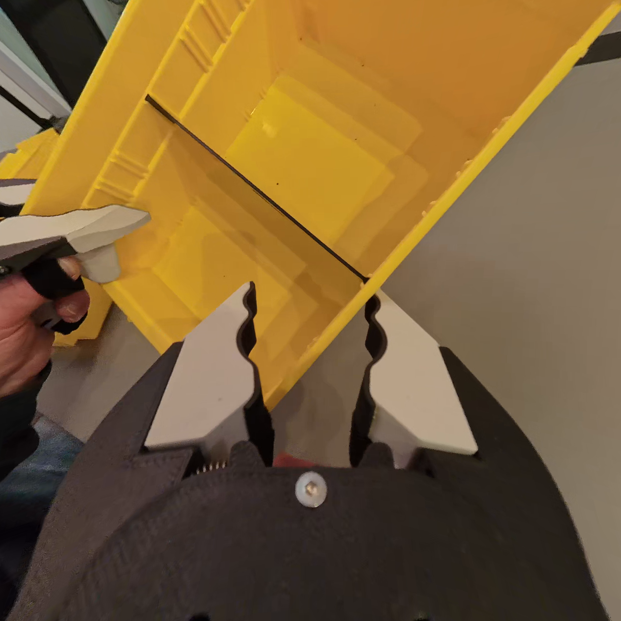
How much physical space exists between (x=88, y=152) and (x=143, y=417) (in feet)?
0.665

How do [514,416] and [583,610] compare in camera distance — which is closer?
[583,610]

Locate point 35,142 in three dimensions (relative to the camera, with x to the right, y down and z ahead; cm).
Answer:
(-74.7, -45.7, 70.7)

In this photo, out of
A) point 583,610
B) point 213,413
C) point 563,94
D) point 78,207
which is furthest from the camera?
point 563,94

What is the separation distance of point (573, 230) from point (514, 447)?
0.269 metres

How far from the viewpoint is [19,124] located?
357.2 cm

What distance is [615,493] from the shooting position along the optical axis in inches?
6.34

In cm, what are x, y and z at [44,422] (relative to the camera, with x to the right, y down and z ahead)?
(-39.4, 16.6, 38.6)

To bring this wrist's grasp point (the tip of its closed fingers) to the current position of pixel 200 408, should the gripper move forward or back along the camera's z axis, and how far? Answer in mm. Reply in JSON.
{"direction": "back", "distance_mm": 84}

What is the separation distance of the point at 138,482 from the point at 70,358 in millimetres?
495

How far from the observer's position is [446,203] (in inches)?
4.29

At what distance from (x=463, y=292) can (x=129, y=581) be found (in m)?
0.270

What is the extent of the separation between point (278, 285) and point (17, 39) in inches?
228.08

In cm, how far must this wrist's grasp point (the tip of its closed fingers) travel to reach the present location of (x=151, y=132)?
17.0

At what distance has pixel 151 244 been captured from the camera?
0.244 metres

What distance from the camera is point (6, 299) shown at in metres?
0.173

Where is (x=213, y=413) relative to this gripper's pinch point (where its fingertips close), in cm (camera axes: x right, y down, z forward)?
(-2.5, 4.2, -8.5)

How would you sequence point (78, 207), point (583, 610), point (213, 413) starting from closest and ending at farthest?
point (583, 610) < point (213, 413) < point (78, 207)

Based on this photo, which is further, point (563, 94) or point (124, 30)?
point (563, 94)

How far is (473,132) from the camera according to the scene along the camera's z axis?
0.186 meters

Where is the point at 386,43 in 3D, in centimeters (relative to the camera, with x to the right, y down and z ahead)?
(5.2, -18.4, 18.0)

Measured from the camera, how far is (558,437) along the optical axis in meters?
0.180

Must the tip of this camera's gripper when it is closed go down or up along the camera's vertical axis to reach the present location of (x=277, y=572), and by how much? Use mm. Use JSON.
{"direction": "down", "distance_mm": 55}

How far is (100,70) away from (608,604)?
42.8 cm

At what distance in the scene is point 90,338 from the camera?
1.324 feet

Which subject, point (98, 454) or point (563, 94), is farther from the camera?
point (563, 94)

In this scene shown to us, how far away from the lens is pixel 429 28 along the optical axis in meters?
0.156
